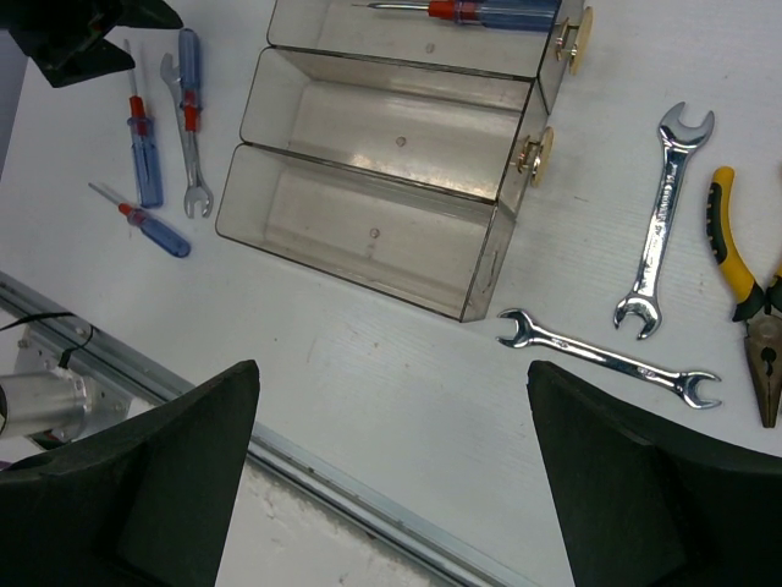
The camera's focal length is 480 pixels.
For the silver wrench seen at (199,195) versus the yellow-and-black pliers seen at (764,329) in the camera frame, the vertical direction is up.
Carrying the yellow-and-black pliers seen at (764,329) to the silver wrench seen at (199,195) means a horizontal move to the left in the frame.
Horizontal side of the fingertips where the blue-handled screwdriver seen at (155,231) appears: left
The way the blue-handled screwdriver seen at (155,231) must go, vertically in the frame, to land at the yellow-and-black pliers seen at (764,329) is down.
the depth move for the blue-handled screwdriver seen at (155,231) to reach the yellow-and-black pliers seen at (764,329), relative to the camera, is closer
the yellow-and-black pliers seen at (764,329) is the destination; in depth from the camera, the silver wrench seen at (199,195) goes closer
